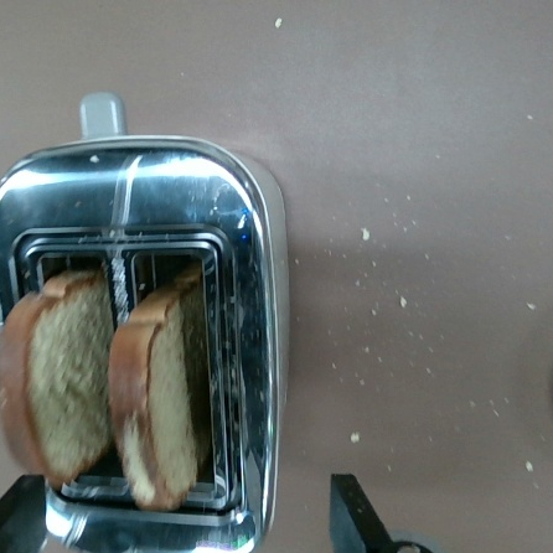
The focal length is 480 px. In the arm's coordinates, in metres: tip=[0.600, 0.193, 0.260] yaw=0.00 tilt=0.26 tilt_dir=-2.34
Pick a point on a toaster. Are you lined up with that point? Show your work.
Toaster: pixel (137, 207)
Going straight down, the gripper lands at: (231, 376)
Error right in the picture ≈ -0.045 m
Error up in the picture ≈ 0.086 m
Picture right, in the arm's axes = (cos(yaw), sin(yaw)) = (cos(0.00), sin(0.00)) = (1.000, 0.000)
Picture up, in the arm's axes = (-sin(yaw), cos(yaw)) = (0.000, 1.000)
Move = error right × picture right + error up × picture up = -0.045 × (1.000, 0.000) + 0.086 × (0.000, 1.000) = (-0.045, 0.086) m
Goal = tip + move = (0.600, 0.193) + (-0.045, 0.086) = (0.555, 0.279) m
Length of the move = √((-0.045)² + 0.086²) = 0.097 m
Lined up (within 0.02 m)? 0.097 ≥ 0.02, so no
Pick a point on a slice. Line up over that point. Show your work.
Slice: pixel (57, 334)
Going straight down, the gripper lands at: (231, 376)
Error right in the picture ≈ -0.084 m
Error up in the picture ≈ 0.026 m
Picture right, in the arm's axes = (cos(yaw), sin(yaw)) = (cos(0.00), sin(0.00)) = (1.000, 0.000)
Picture up, in the arm's axes = (-sin(yaw), cos(yaw)) = (0.000, 1.000)
Move = error right × picture right + error up × picture up = -0.084 × (1.000, 0.000) + 0.026 × (0.000, 1.000) = (-0.084, 0.026) m
Goal = tip + move = (0.600, 0.193) + (-0.084, 0.026) = (0.516, 0.219) m
Length of the move = √((-0.084)² + 0.026²) = 0.088 m
Lined up before moving (within 0.02 m)? 0.088 ≥ 0.02, so no
